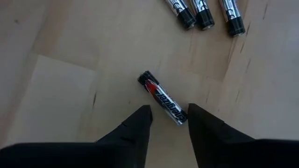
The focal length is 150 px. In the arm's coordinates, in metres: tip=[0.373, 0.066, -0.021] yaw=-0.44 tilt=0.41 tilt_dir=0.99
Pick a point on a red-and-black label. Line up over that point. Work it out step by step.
Red-and-black label: at (162, 99)
Spot straight below the gripper: (165, 110)
Gap right in the picture: about -0.004 m
Gap up in the picture: about 0.009 m
Picture right, in the arm's axes = (cos(yaw), sin(yaw)) = (cos(-0.44), sin(-0.44)) = (0.905, -0.426)
Picture up, in the arm's axes = (-sin(yaw), cos(yaw)) = (0.426, 0.905)
Move = gap right * picture right + gap up * picture up = -0.004 * (0.905, -0.426) + 0.009 * (0.426, 0.905) = (0.000, 0.010) m
Target = tip + move = (0.373, 0.066) + (0.000, 0.010) = (0.373, 0.076) m
Length of the move = sqrt(0.000^2 + 0.010^2) = 0.010 m
Lined up to begin with (within 0.02 m)? 0.010 < 0.02, so yes
